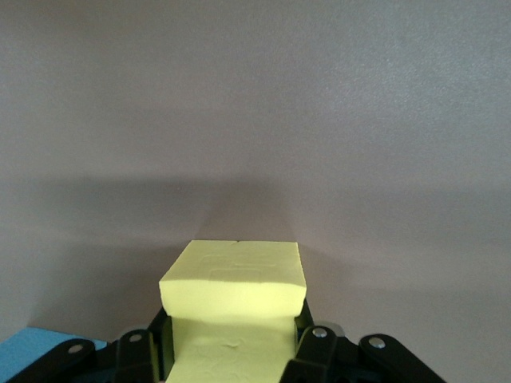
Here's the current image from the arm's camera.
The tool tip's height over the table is 22 millimetres.
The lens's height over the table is 172 millimetres.
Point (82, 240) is 0 millimetres above the table.
